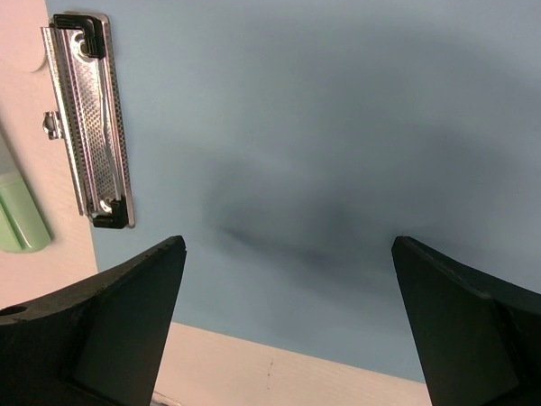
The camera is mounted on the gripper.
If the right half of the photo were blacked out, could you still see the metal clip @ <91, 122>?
yes
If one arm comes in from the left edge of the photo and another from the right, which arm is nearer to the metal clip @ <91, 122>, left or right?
left
